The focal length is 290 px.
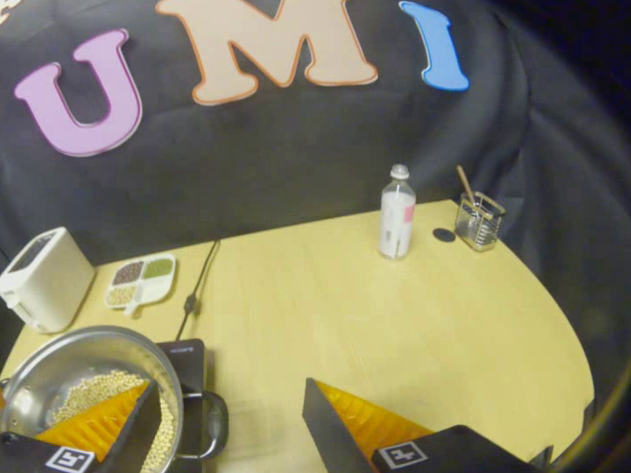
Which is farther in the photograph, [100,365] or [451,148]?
[451,148]

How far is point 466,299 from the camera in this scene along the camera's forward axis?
0.446 meters

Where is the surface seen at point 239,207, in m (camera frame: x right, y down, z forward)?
(-0.162, -0.073, 0.605)

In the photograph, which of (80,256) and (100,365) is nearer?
(100,365)

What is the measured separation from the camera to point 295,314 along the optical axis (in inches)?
17.25

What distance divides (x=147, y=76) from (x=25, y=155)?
0.366 m

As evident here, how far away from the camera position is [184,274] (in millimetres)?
532

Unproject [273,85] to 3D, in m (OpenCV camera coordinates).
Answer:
(-0.052, -0.317, 0.456)

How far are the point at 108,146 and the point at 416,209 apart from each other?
0.732m

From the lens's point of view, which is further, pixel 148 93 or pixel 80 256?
pixel 80 256

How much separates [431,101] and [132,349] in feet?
2.445

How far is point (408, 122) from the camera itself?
56.6cm

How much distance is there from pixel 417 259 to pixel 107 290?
644 mm

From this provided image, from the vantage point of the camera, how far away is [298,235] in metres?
0.638

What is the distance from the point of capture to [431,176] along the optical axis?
669mm

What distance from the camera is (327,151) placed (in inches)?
22.49

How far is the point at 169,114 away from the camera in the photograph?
1.444 feet
